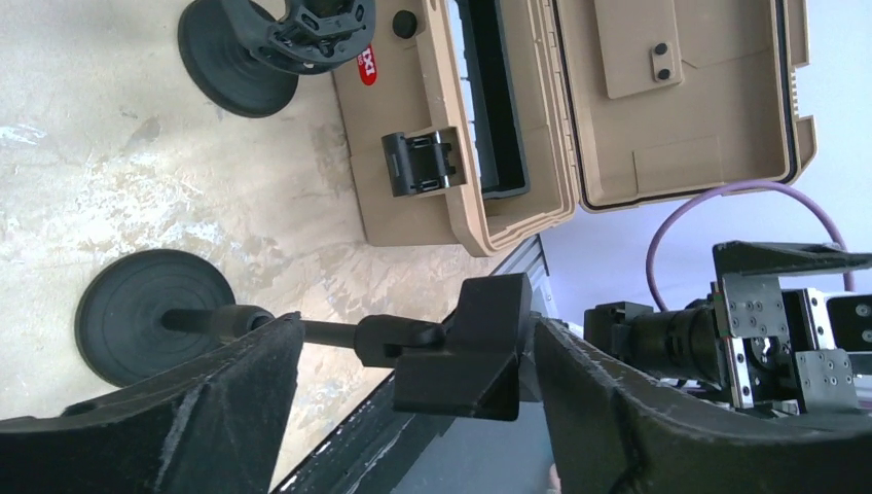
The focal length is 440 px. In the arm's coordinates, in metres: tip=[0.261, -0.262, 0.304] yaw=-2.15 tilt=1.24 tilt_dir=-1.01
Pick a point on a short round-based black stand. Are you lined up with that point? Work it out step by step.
Short round-based black stand: at (161, 290)
Spot straight below the gripper: (138, 327)
Gap right in the image ≈ 0.012 m
Gap up in the image ≈ 0.028 m
Image right, in the arm's axes = (cos(yaw), sin(yaw)) = (cos(-2.15), sin(-2.15)) = (-0.547, -0.837)
Image up, in the arm's axes = (-sin(yaw), cos(yaw)) = (0.837, -0.547)
Move = gap right × image right + gap up × image up = 0.012 × (-0.547, -0.837) + 0.028 × (0.837, -0.547) = (0.017, -0.025) m
Goal = tip + move = (0.261, -0.262) + (0.017, -0.025) = (0.278, -0.287) m
Length of the move = √(0.017² + (-0.025)²) = 0.030 m
Lined up (within 0.02 m)? 0.030 ≥ 0.02, so no
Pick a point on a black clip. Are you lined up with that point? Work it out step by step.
Black clip: at (419, 167)
Spot straight below the gripper: (138, 327)
Gap right in the image ≈ 0.157 m
Gap up in the image ≈ 0.138 m
Image right, in the arm's axes = (cos(yaw), sin(yaw)) = (cos(-2.15), sin(-2.15)) = (-0.547, -0.837)
Image up, in the arm's axes = (-sin(yaw), cos(yaw)) = (0.837, -0.547)
Move = gap right × image right + gap up × image up = 0.157 × (-0.547, -0.837) + 0.138 × (0.837, -0.547) = (0.030, -0.207) m
Goal = tip + move = (0.261, -0.262) + (0.030, -0.207) = (0.291, -0.469) m
Length of the move = √(0.030² + (-0.207)²) = 0.209 m
Lined up (within 0.02 m)? 0.209 ≥ 0.02, so no
